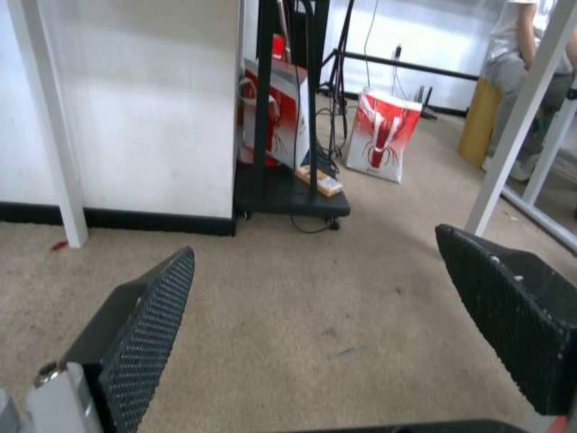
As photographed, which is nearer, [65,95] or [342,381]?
[342,381]

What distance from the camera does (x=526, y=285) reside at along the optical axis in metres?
0.076

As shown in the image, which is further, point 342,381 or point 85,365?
point 342,381

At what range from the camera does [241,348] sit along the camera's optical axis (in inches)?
25.58

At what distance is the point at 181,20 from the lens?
0.704 metres

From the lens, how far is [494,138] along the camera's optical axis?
1822 millimetres

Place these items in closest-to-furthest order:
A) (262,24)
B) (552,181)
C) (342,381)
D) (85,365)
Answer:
(85,365)
(342,381)
(262,24)
(552,181)

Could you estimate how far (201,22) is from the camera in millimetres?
713

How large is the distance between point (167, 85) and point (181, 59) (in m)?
0.064

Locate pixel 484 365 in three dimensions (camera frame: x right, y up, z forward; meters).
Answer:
(0.487, -0.270, 0.721)

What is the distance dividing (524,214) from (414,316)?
1070 mm

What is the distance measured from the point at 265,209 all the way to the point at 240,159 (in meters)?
0.254

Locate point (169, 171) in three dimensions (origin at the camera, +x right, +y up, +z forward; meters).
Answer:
(-0.351, 0.110, 0.845)

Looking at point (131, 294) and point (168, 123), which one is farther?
point (168, 123)

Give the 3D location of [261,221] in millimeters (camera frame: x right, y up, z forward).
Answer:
(-100, -1, 1033)

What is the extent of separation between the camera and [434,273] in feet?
3.189

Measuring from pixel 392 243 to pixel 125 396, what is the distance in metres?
1.080

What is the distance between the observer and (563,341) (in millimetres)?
65

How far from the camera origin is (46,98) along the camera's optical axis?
647mm

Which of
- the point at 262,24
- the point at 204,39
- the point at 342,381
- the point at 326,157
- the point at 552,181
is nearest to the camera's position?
the point at 342,381

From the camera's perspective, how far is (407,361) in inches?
27.37

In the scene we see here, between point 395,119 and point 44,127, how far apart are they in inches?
51.37

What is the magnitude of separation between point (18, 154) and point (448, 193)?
1732 mm
